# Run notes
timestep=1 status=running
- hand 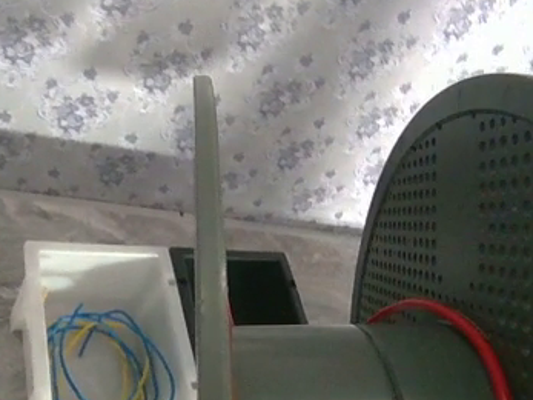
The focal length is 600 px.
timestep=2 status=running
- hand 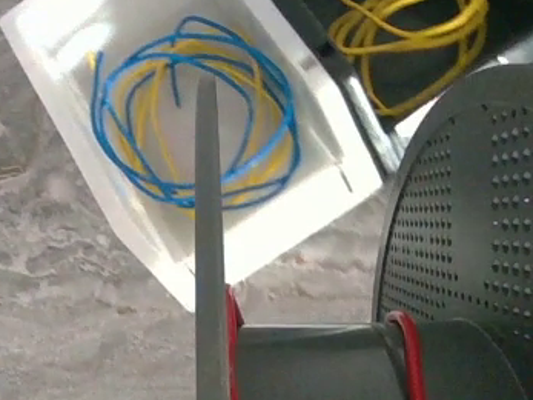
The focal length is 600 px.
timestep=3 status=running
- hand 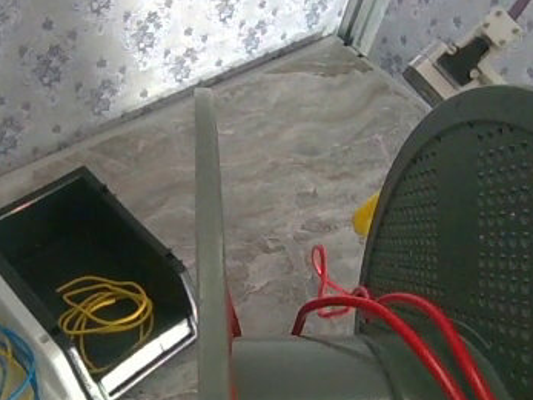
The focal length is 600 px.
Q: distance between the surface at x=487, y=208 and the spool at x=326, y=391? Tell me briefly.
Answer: About 5.7 centimeters.
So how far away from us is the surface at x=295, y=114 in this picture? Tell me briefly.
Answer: Approximately 76.5 centimeters.
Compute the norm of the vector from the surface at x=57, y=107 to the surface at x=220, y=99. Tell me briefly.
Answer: 20.9 centimeters
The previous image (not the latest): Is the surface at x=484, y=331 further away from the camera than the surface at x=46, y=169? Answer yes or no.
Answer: No
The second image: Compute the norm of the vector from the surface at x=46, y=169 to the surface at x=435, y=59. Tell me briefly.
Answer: About 24.3 centimeters apart.
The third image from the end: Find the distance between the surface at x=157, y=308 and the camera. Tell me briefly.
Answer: Roughly 48.8 centimeters from the viewpoint.
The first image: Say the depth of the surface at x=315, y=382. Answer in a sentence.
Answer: It's 13.2 centimeters away.
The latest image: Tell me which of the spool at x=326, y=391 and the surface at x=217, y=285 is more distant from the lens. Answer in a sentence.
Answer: The spool at x=326, y=391 is the farther one.
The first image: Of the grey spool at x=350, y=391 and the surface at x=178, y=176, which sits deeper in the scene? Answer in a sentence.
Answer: It's the surface at x=178, y=176.
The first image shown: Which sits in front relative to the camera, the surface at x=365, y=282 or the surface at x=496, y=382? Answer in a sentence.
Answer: The surface at x=496, y=382 is nearer the lens.
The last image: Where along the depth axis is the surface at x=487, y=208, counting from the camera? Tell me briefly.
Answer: Around 14.7 centimeters.
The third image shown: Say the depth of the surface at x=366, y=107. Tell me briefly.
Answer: Depth: 80.3 centimeters.
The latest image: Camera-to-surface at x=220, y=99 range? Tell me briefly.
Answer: 75.5 centimeters, roughly.
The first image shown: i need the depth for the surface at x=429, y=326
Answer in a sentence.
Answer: The surface at x=429, y=326 sits about 15.6 centimeters away.
